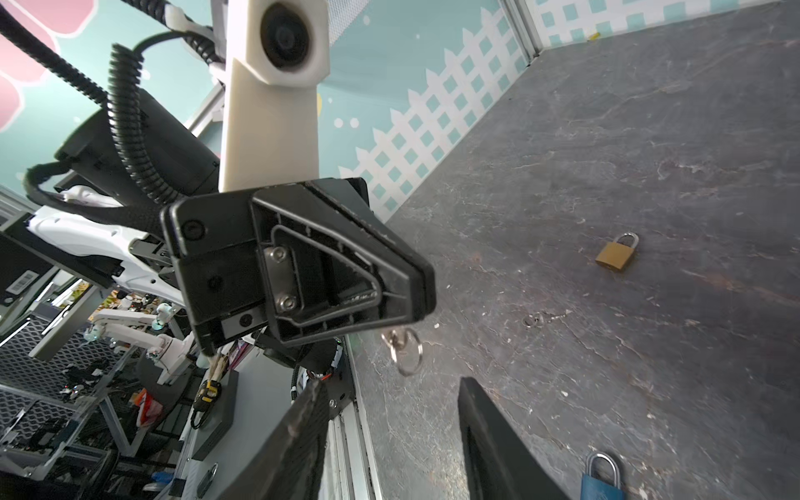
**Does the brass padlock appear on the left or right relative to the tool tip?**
right

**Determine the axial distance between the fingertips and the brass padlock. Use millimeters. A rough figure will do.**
182 mm

